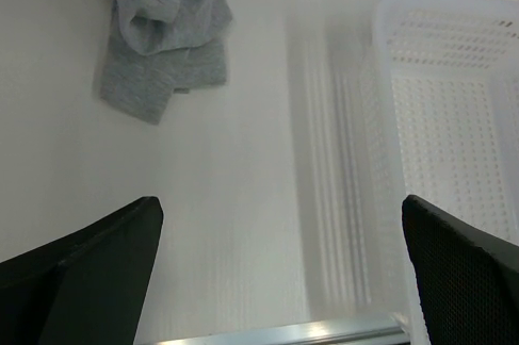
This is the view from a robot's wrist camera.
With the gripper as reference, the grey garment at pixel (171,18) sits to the left.
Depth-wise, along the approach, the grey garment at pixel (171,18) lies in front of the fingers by 21.0 cm.
